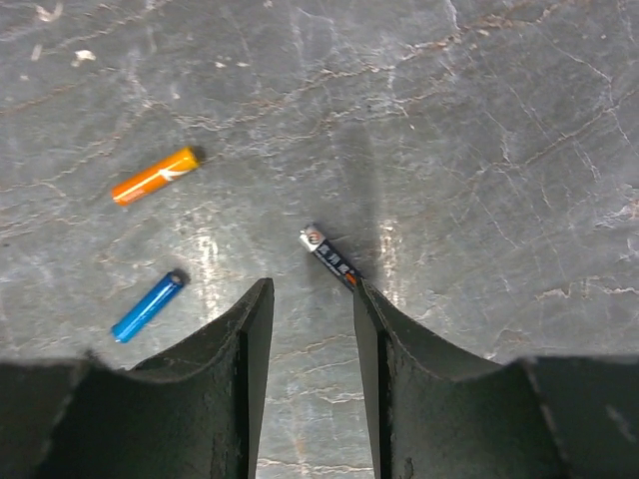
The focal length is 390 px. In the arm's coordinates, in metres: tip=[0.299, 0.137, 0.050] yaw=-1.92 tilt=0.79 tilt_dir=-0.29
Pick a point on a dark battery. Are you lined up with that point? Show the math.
Dark battery: pixel (312, 239)
Going straight down, the gripper lands at: (317, 269)
Error right in the picture: about -0.002 m
Error up in the picture: about 0.016 m
Picture right, in the arm's axes = (cos(yaw), sin(yaw)) = (cos(-1.92), sin(-1.92)) = (-0.342, -0.940)
Picture up, in the arm's axes = (-sin(yaw), cos(yaw)) = (0.940, -0.342)
Move = error right * picture right + error up * picture up = -0.002 * (-0.342, -0.940) + 0.016 * (0.940, -0.342) = (0.016, -0.004) m
Target = tip + move = (0.299, 0.137) + (0.016, -0.004) = (0.315, 0.133) m
Distance to move = sqrt(0.016^2 + (-0.004)^2) = 0.016 m
Lined up (within 0.02 m)? 0.016 < 0.02, so yes
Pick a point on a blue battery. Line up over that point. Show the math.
Blue battery: pixel (172, 283)
Going straight down, the gripper lands at: (317, 269)
Error right in the picture: about -0.069 m
Error up in the picture: about -0.005 m
Picture right, in the arm's axes = (cos(yaw), sin(yaw)) = (cos(-1.92), sin(-1.92)) = (-0.342, -0.940)
Picture up, in the arm's axes = (-sin(yaw), cos(yaw)) = (0.940, -0.342)
Move = error right * picture right + error up * picture up = -0.069 * (-0.342, -0.940) + (-0.005) * (0.940, -0.342) = (0.019, 0.067) m
Target = tip + move = (0.299, 0.137) + (0.019, 0.067) = (0.318, 0.204) m
Distance to move = sqrt(0.019^2 + 0.067^2) = 0.070 m
Lined up before the move (within 0.02 m)? 0.070 >= 0.02, so no
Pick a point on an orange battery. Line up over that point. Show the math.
Orange battery: pixel (156, 177)
Going straight down, the gripper lands at: (317, 269)
Error right in the picture: about -0.073 m
Error up in the picture: about 0.045 m
Picture right, in the arm's axes = (cos(yaw), sin(yaw)) = (cos(-1.92), sin(-1.92)) = (-0.342, -0.940)
Picture up, in the arm's axes = (-sin(yaw), cos(yaw)) = (0.940, -0.342)
Move = error right * picture right + error up * picture up = -0.073 * (-0.342, -0.940) + 0.045 * (0.940, -0.342) = (0.067, 0.053) m
Target = tip + move = (0.299, 0.137) + (0.067, 0.053) = (0.366, 0.190) m
Distance to move = sqrt(0.067^2 + 0.053^2) = 0.085 m
Lined up before the move (within 0.02 m)? 0.085 >= 0.02, so no
